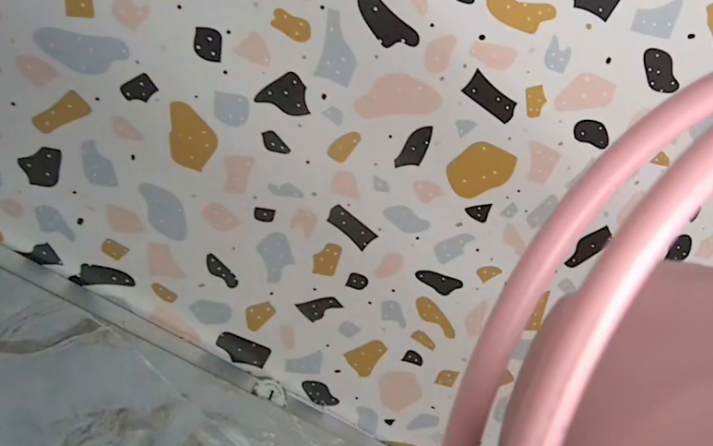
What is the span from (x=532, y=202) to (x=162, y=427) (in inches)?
15.11

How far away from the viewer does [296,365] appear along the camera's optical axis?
74.2 cm

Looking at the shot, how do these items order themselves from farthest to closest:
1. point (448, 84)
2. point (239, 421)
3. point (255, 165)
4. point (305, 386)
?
point (305, 386), point (239, 421), point (255, 165), point (448, 84)

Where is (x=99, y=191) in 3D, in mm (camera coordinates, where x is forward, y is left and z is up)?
(629, 214, 30)

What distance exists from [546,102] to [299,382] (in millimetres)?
416

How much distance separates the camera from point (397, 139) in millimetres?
567

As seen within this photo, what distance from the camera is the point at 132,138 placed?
23.39 inches

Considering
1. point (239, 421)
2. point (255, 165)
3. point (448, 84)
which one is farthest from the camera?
point (239, 421)

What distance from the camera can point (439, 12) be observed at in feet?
1.627

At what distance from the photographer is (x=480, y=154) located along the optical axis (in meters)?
0.568

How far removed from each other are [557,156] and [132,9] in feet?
1.206

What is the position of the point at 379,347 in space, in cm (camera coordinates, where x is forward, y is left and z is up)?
(71.6, -3.4, -12.8)

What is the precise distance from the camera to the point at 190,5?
520mm

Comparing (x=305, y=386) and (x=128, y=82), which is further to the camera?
(x=305, y=386)

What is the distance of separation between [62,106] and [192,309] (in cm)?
22.3

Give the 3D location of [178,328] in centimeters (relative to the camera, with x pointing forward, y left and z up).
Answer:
(71.0, 16.6, -9.7)

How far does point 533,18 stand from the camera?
0.487 metres

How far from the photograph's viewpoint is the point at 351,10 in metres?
0.506

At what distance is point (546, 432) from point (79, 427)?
1.914 ft

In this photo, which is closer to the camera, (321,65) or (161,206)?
(321,65)

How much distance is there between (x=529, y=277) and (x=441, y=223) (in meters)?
0.528

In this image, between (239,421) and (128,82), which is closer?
(128,82)

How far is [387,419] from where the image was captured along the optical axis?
30.86 inches
